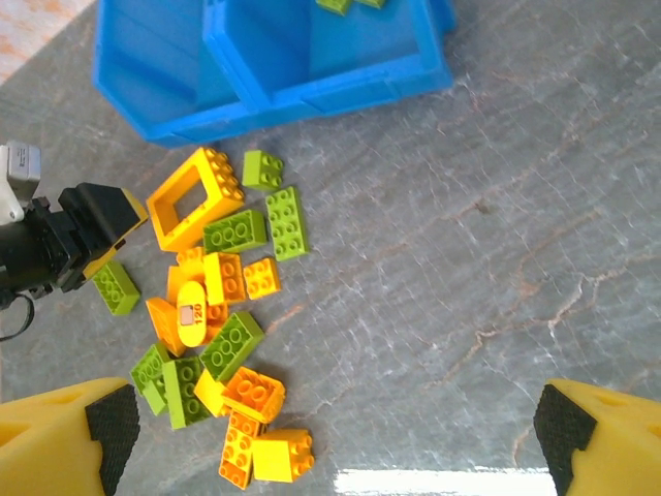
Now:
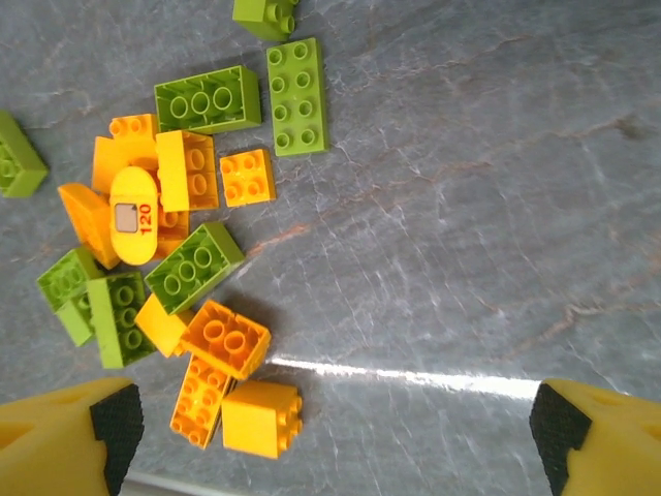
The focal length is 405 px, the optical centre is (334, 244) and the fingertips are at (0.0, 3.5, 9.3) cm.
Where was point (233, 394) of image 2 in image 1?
[261, 436]
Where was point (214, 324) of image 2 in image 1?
[244, 383]
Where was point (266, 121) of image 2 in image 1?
[270, 240]
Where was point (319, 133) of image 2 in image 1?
[300, 242]
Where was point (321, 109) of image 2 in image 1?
[300, 227]
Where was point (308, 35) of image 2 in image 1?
[288, 185]
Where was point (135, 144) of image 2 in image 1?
[192, 266]
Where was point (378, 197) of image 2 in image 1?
[343, 278]
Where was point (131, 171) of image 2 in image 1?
[189, 283]
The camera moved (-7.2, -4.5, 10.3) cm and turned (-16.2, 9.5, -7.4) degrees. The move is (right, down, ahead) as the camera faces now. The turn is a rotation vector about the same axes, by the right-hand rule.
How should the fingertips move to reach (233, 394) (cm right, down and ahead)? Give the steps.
Match in image 1: (261, 436)
Lens distortion: small
Without the rotation = (261, 436) rotated by (16.2, -9.5, 7.4) degrees = (182, 301)
Shift in y = 301 - 394 = -93 px
Pixels from centre = 301 - 244 = 57 px
Depth = (focal length * move down - pixels from centre * move ahead) / shift = (405 * (-4.5) - 57 * 10.3) / (-93) = (-1822.5 - 587.1) / (-93) = -2409.6 / (-93) = 25.9 cm
Right of the camera = (x - centre x) * depth / focal length = (233 - 334) * 25.9 / 405 = -6.5 cm
Down from the camera = (y - centre y) * depth / focal length = (394 - 244) * 25.9 / 405 = 9.6 cm
From the fingertips = (right, down, depth) - fingertips = (-6.5, 9.6, 25.9) - (0.0, 3.5, 9.3) = (-6.5, 6.1, 16.6) cm
Between the fingers? no
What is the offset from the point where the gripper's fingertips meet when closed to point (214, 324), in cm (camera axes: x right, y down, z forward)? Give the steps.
Match in image 1: (244, 383)
Lens distortion: small
Without the rotation = (244, 383) rotated by (16.2, -9.5, 7.4) degrees = (166, 251)
Shift in y = 251 - 324 = -73 px
Pixels from centre = 251 - 244 = 7 px
Depth = (focal length * move down - pixels from centre * move ahead) / shift = (405 * (-4.5) - 7 * 10.3) / (-73) = (-1822.5 - 72.1) / (-73) = -1894.6 / (-73) = 26.0 cm
Right of the camera = (x - centre x) * depth / focal length = (214 - 334) * 26.0 / 405 = -7.7 cm
Down from the camera = (y - centre y) * depth / focal length = (324 - 244) * 26.0 / 405 = 5.1 cm
From the fingertips = (right, down, depth) - fingertips = (-7.7, 5.1, 26.0) - (0.0, 3.5, 9.3) = (-7.7, 1.6, 16.7) cm
Between the fingers? no
